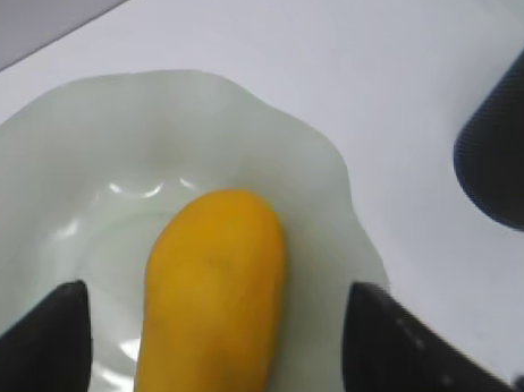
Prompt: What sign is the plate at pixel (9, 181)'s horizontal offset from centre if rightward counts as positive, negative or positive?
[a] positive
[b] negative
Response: [b] negative

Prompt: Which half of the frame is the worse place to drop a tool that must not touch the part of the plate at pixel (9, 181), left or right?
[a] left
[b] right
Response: [a] left

